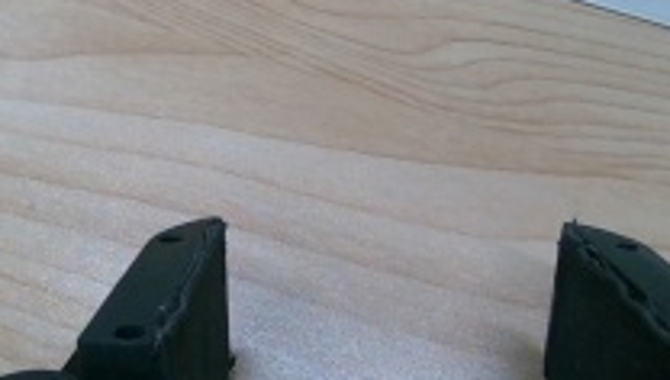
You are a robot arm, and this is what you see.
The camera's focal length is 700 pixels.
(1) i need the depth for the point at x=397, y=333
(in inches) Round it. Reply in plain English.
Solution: The point at x=397, y=333 has a depth from the camera of 4in.
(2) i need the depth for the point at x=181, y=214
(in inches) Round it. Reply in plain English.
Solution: The point at x=181, y=214 has a depth from the camera of 5in.
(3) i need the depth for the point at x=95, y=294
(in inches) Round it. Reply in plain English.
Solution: The point at x=95, y=294 has a depth from the camera of 4in.
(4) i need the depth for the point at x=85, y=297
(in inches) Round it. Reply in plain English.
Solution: The point at x=85, y=297 has a depth from the camera of 4in.
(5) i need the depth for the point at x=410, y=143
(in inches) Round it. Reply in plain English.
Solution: The point at x=410, y=143 has a depth from the camera of 5in.
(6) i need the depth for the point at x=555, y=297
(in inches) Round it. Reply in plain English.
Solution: The point at x=555, y=297 has a depth from the camera of 4in.
